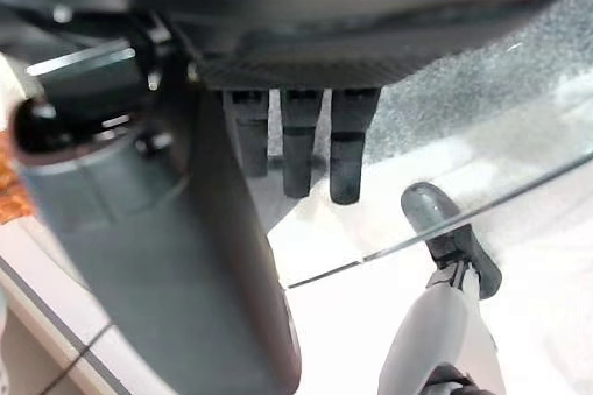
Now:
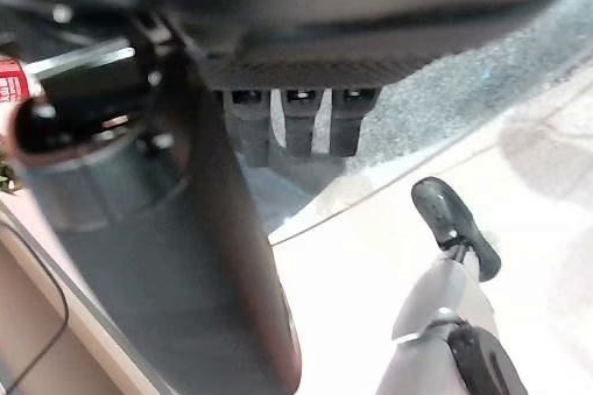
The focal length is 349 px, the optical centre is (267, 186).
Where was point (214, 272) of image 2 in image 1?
on the gripper
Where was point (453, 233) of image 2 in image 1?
[451, 248]
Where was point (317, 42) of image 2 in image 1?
on the gripper
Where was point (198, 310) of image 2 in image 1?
on the gripper
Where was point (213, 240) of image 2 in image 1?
on the gripper
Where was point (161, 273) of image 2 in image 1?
on the gripper
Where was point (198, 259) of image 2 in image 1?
on the gripper
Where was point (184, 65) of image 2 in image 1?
on the gripper
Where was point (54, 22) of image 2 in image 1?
on the gripper
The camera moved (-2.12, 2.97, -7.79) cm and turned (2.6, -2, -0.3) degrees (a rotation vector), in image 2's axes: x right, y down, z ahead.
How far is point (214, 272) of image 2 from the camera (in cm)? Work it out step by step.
Same point in image 1: it moves with the camera, so can't triangulate
Depth ≈ 6.0 cm
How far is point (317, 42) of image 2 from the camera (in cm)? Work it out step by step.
Same point in image 1: it moves with the camera, so can't triangulate
Depth ≈ 5.3 cm
